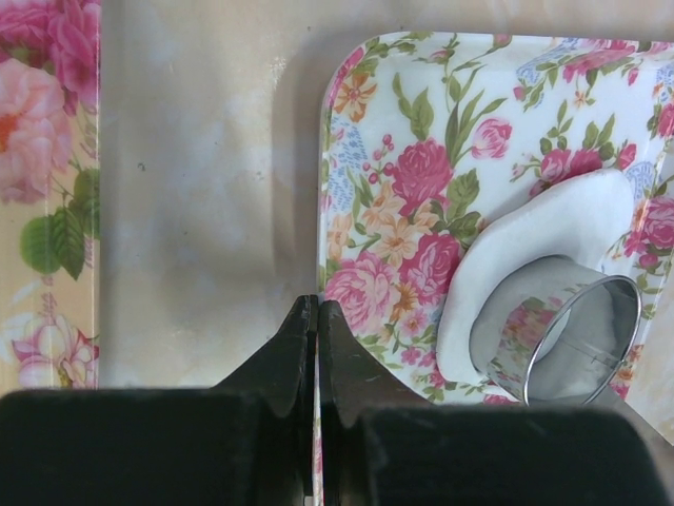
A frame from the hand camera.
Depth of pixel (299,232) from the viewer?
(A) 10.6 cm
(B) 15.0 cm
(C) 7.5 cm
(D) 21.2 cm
(B) 15.0 cm
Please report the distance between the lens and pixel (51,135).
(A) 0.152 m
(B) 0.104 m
(B) 0.104 m
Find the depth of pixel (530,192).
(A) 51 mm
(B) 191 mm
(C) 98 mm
(B) 191 mm
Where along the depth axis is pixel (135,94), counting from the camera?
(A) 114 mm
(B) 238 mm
(A) 114 mm
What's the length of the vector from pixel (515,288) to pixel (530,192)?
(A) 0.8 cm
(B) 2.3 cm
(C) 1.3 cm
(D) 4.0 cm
(D) 4.0 cm
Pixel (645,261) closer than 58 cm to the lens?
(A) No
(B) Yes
(B) Yes
